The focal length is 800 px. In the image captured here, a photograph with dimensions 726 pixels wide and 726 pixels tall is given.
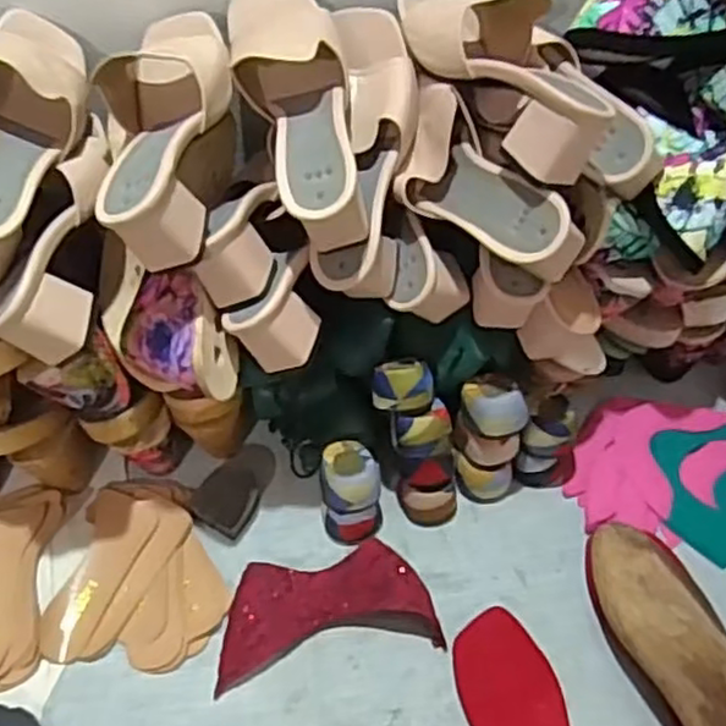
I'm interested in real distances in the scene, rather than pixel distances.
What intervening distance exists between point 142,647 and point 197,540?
0.335ft

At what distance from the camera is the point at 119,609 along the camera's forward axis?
67.1cm

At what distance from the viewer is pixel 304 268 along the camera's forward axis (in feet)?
2.06

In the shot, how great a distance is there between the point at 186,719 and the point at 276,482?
229 millimetres

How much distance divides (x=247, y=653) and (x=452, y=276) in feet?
1.18

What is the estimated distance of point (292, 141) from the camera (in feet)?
1.96

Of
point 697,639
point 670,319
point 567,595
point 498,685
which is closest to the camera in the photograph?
point 697,639

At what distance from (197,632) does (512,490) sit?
315mm

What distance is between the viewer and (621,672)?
25.30 inches

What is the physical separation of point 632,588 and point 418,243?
0.32 metres

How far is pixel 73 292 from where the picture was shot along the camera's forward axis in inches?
22.30

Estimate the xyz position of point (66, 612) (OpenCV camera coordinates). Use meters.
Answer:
(-0.251, 0.212, 0.664)

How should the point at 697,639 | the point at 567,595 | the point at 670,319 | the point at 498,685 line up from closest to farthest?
the point at 697,639 → the point at 498,685 → the point at 567,595 → the point at 670,319

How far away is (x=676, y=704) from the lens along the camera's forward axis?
0.58 m

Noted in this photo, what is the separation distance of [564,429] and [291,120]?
1.142 ft

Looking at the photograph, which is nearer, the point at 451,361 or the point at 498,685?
the point at 498,685

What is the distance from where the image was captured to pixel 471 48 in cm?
70.7

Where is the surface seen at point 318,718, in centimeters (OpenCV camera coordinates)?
(-3.5, 27.8, 62.0)

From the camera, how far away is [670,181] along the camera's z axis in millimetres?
662

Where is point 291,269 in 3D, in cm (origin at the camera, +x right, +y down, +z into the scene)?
(-5.5, -7.2, 61.5)

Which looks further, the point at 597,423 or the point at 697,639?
the point at 597,423

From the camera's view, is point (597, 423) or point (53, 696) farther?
point (597, 423)

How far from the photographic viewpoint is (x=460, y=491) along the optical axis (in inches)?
29.96
